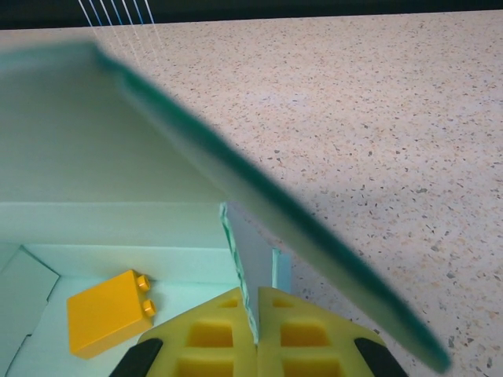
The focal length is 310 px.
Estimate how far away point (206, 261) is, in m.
0.16
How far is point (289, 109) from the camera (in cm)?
28.3
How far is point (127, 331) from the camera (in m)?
0.17
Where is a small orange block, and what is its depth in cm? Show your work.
Pixel: (108, 313)
Edges: (95, 285), (121, 342)
Size in pixels = √((121 − 95)² + (342 − 285)²) = 63 px
Real size ≈ 3.5 cm
Distance from the camera = focal length × real size ÷ size in pixels = 310 × 3.5 ÷ 63 = 17.2 cm
